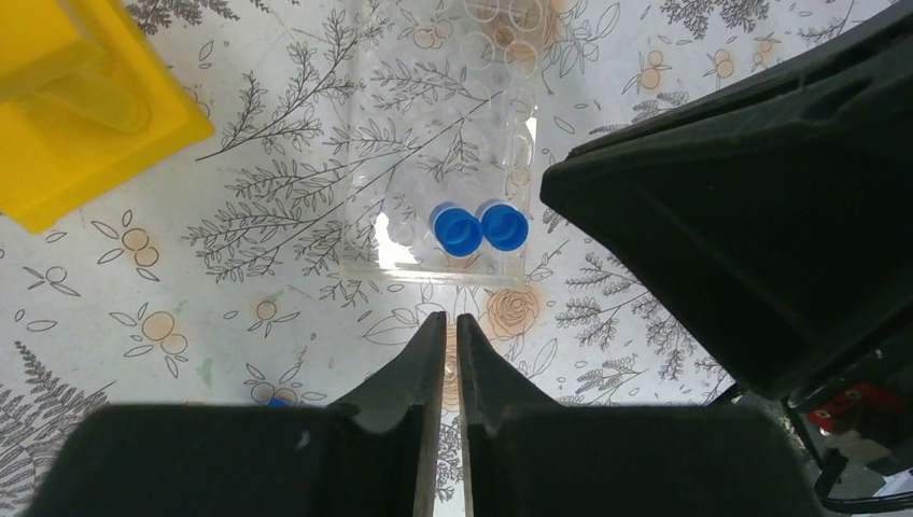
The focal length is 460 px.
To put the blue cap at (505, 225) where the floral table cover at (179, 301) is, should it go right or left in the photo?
Left
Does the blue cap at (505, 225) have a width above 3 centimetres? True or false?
False
